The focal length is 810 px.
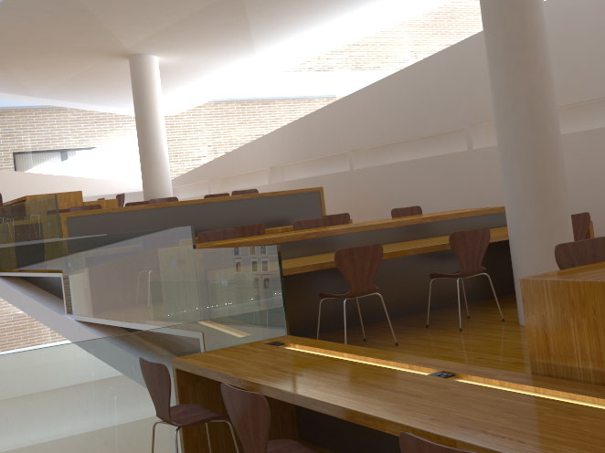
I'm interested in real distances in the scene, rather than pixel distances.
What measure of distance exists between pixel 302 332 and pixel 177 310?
38.0 inches

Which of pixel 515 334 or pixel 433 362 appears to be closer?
pixel 433 362

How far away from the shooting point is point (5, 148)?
14.8 meters

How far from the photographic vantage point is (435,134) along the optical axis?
9.42 metres

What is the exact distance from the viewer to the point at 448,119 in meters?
8.88

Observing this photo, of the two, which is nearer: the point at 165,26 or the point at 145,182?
the point at 165,26

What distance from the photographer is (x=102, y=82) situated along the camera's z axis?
13540 millimetres

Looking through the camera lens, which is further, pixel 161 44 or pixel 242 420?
pixel 161 44

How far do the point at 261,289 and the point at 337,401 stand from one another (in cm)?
201

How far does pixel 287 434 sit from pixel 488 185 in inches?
176

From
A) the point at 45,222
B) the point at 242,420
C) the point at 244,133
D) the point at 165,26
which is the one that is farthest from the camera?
the point at 244,133

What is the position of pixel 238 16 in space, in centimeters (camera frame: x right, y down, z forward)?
(-78, -253, 964)

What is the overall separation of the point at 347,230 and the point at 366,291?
46.2 inches

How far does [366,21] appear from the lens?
10.1 meters

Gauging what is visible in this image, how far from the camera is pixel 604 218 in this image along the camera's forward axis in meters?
7.34

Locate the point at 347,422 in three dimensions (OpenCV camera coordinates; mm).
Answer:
(239, 1045, 4415)

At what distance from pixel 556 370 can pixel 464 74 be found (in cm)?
584

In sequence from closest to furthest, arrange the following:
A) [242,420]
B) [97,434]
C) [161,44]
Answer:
[242,420]
[97,434]
[161,44]

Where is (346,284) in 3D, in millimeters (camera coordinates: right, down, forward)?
(347, 455, 6452)

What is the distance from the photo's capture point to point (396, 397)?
3141 mm

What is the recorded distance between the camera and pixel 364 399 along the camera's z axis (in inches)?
125

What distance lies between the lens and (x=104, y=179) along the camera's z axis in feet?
51.0

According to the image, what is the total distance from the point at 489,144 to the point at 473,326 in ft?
10.9
